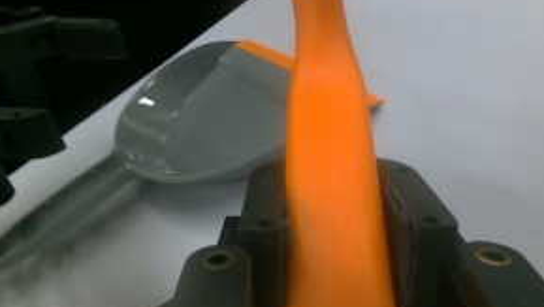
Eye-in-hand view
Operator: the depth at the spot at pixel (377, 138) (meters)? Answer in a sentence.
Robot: The camera is 0.246 m from the spot at pixel (377, 138).
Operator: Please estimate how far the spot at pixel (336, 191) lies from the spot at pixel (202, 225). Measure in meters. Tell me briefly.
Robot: Roughly 0.187 m in a straight line.
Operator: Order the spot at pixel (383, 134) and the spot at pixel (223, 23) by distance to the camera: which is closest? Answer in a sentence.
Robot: The spot at pixel (383, 134) is closer to the camera.
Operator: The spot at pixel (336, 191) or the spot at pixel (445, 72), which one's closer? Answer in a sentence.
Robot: The spot at pixel (336, 191) is the nearer one.
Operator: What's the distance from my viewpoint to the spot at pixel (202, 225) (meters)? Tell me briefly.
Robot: 0.256 m, roughly.
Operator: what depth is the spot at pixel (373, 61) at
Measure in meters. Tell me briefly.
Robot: Depth: 0.297 m.
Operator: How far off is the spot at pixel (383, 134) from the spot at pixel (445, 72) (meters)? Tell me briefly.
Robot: Straight line: 0.061 m.
